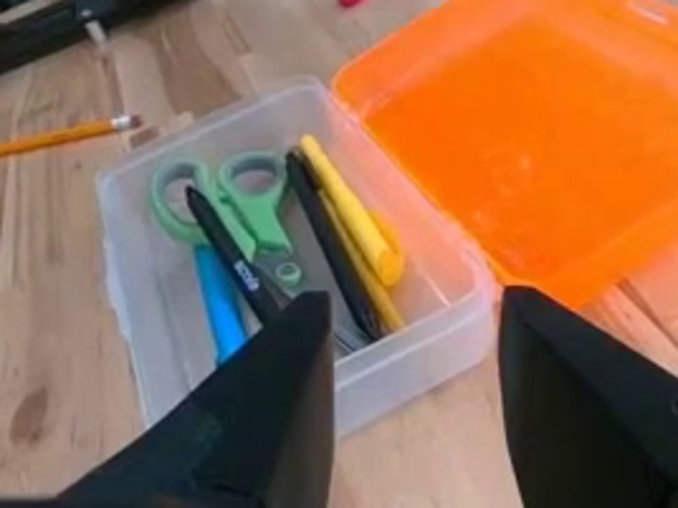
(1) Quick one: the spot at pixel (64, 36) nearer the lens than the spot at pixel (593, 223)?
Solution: No
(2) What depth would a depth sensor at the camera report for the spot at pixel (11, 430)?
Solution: 14.1 in
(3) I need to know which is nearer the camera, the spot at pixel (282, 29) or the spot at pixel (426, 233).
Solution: The spot at pixel (426, 233)
